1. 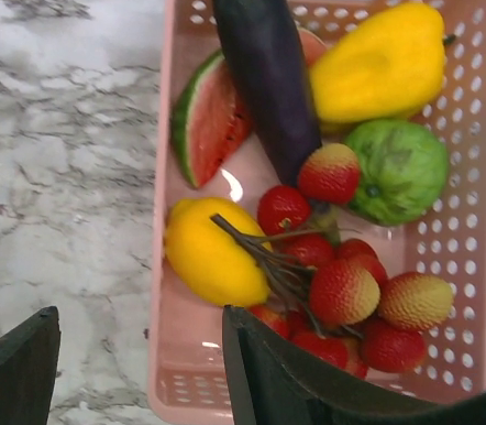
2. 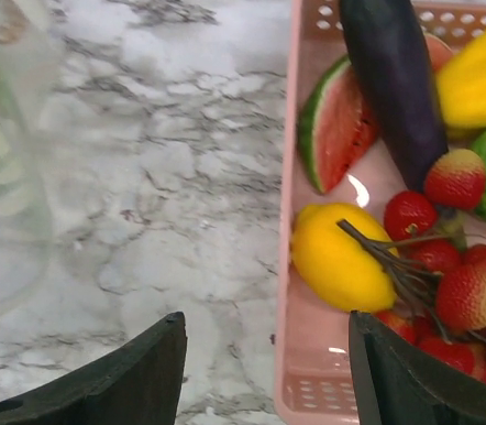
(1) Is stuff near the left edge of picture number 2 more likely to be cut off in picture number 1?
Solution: yes
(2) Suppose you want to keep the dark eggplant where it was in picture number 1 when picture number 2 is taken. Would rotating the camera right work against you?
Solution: no
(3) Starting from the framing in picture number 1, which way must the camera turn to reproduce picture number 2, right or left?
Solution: left
